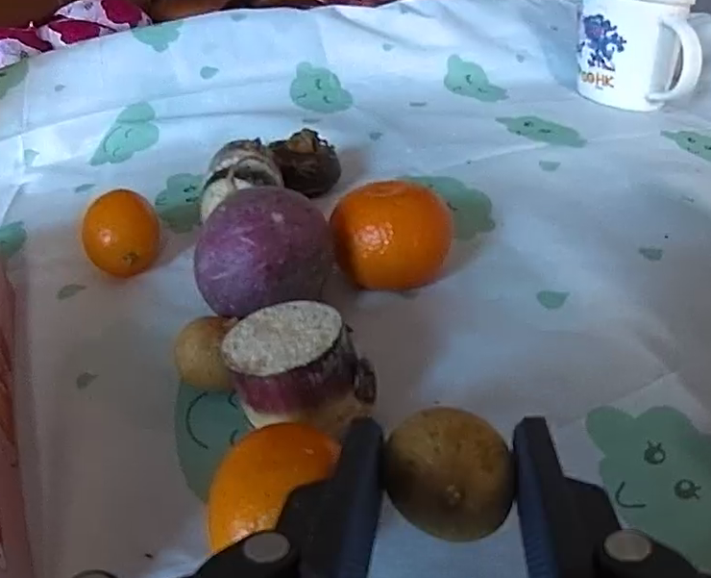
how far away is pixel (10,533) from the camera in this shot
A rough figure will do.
Approximately 13 centimeters.

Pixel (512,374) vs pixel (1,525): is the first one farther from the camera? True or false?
True.

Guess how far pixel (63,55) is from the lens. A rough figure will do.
Approximately 40 centimeters.

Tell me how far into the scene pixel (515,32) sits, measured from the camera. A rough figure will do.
Approximately 46 centimeters.

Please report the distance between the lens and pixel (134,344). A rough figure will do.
Approximately 21 centimeters.

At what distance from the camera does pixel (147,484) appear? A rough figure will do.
Approximately 16 centimeters.

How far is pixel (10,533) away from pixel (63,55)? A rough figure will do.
Approximately 39 centimeters.

